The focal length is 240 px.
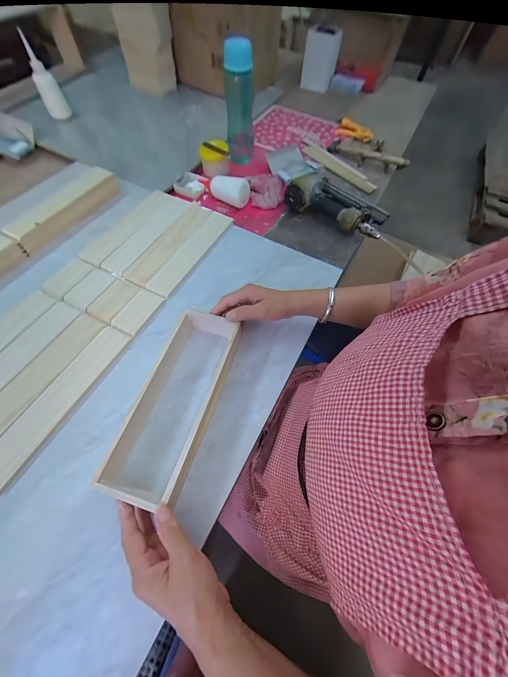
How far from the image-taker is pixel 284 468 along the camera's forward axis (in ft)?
1.15

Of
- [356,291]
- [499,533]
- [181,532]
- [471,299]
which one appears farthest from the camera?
[356,291]

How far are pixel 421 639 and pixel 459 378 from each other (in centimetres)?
14.1

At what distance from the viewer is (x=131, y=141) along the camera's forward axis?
0.76m

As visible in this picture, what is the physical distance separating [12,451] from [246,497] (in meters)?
0.36

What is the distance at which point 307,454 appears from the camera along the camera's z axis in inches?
8.65

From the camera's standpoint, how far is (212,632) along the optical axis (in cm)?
20.8

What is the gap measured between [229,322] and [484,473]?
0.34 m

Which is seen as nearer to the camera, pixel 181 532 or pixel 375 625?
pixel 375 625

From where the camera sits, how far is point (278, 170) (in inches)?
28.17

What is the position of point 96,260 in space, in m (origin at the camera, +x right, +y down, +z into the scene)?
(-0.340, -0.164, 0.526)

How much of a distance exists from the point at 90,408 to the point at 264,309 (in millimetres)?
323

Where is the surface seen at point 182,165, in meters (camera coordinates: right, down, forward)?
(-0.217, -0.519, 0.753)

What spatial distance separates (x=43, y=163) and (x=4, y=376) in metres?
0.66

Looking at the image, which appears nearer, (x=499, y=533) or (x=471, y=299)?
(x=499, y=533)

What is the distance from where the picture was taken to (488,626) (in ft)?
0.32

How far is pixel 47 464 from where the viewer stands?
344 millimetres

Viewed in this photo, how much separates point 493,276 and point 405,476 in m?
0.15

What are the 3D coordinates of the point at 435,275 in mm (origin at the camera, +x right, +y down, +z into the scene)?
(211, -71, 281)

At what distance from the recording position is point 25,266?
516mm

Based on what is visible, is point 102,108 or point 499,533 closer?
point 499,533

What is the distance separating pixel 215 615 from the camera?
8.49 inches

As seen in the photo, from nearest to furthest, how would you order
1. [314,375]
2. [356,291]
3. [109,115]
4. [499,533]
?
1. [499,533]
2. [356,291]
3. [314,375]
4. [109,115]
